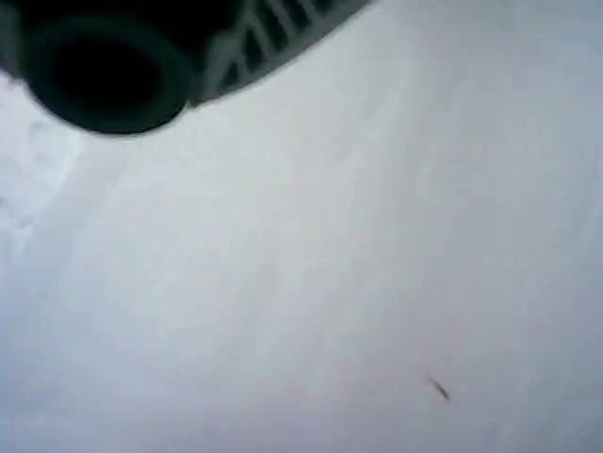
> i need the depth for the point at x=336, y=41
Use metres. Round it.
0.24 metres
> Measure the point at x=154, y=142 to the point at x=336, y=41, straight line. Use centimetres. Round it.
12 centimetres
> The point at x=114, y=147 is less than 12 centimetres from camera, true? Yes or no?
no
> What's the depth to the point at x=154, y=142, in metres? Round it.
0.25 metres
